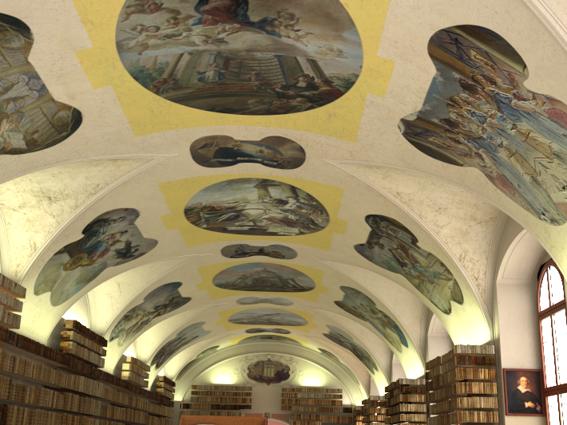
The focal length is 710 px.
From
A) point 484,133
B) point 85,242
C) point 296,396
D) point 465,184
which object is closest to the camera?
point 484,133

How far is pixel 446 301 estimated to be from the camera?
717 inches

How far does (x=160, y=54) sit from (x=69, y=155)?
338cm

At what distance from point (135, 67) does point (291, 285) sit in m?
16.2

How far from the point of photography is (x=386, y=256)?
1907cm

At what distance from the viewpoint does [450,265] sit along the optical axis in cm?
1634

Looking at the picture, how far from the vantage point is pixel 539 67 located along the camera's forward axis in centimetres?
903

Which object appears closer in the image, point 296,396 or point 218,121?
point 218,121

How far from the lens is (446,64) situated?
399 inches

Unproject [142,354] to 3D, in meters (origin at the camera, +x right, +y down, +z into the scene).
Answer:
(-6.18, 6.24, 31.06)

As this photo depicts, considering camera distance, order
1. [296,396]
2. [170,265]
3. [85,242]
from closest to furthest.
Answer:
1. [85,242]
2. [170,265]
3. [296,396]

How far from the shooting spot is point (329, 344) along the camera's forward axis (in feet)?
123

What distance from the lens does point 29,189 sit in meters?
15.2

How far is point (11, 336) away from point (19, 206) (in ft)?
9.19

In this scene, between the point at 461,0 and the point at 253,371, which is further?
the point at 253,371

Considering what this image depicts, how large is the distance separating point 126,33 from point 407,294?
49.1 ft

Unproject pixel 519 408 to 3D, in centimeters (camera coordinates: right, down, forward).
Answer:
(507, 422, 1505)

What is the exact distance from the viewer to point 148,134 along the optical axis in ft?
45.0

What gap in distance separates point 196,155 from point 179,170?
2.73 ft

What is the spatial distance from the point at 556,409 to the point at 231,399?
88.3ft

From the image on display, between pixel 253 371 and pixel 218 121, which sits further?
pixel 253 371

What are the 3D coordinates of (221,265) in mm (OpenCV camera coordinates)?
(-2075, 1773, 23797)

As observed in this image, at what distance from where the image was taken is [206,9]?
1016cm
